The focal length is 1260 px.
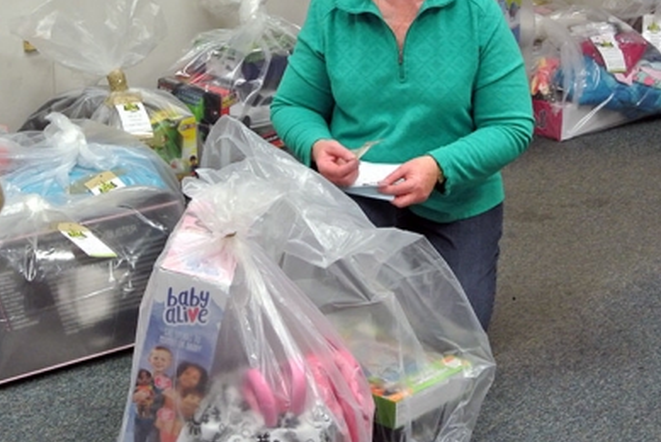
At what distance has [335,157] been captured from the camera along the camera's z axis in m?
2.41

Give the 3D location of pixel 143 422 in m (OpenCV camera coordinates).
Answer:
(-0.31, 0.33, 2.09)

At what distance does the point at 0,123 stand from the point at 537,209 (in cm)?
147

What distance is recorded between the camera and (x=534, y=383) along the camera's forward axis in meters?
2.59

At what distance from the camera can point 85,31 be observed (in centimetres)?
316

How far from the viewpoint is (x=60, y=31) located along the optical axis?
3142mm

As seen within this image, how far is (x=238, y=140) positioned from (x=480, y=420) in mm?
703

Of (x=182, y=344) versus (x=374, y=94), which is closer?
(x=182, y=344)

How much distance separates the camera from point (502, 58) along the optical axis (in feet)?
8.07

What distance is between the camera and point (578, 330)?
282 cm

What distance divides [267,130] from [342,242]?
4.23ft

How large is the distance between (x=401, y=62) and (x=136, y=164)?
70 centimetres

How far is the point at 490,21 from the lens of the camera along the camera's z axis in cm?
245

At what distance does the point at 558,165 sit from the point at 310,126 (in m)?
1.48

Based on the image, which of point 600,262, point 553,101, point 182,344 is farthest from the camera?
point 553,101

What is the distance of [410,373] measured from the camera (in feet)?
7.41

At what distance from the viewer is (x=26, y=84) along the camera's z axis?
131 inches

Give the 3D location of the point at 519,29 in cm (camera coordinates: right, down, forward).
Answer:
(58, -59, 395)

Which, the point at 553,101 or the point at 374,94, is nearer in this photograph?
the point at 374,94

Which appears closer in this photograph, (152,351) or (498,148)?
(152,351)

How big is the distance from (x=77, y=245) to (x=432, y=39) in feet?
2.73

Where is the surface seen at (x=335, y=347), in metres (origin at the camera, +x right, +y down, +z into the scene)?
(0.01, 0.21, 2.12)

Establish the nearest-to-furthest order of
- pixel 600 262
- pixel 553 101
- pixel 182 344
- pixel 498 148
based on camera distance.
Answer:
pixel 182 344
pixel 498 148
pixel 600 262
pixel 553 101
